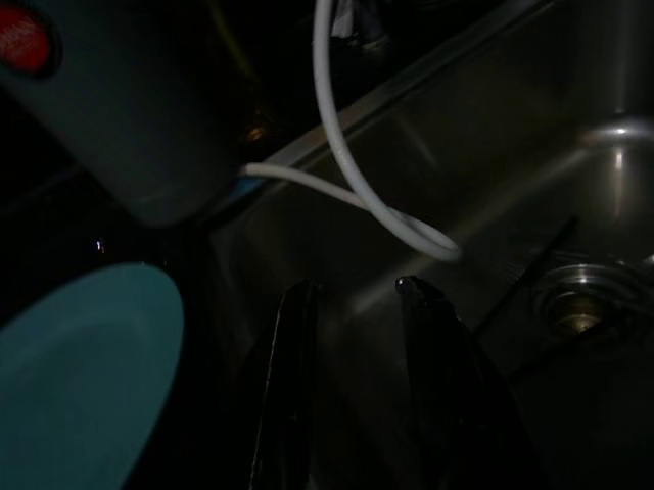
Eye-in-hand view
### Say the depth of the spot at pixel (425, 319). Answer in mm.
~85 millimetres

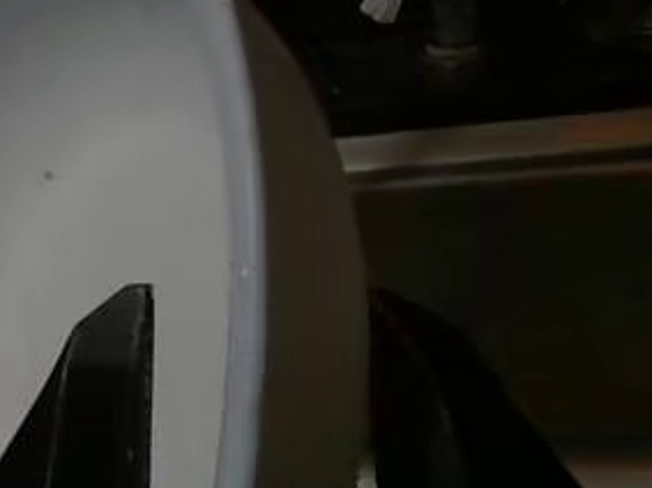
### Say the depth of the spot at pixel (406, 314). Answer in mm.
~97 millimetres

